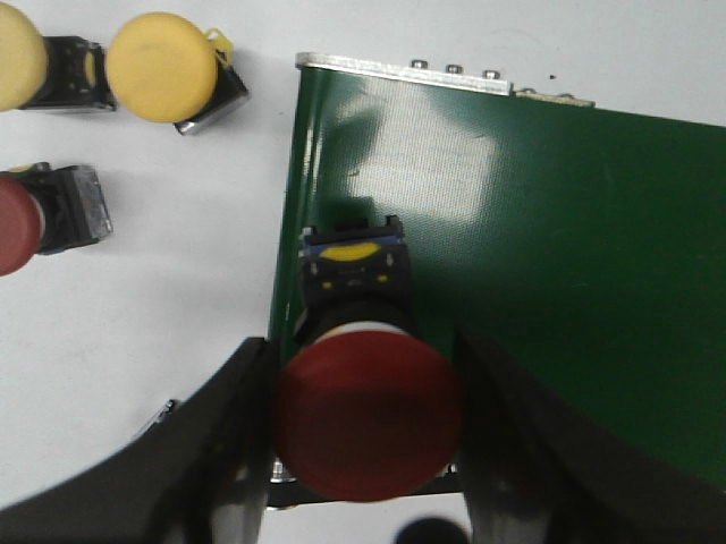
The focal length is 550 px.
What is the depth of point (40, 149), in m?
0.269
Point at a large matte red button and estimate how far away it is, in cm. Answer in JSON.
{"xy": [369, 414], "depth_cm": 10.5}
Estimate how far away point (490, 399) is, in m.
0.099
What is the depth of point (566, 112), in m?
0.211
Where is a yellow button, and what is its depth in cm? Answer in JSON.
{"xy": [160, 59], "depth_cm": 19.7}
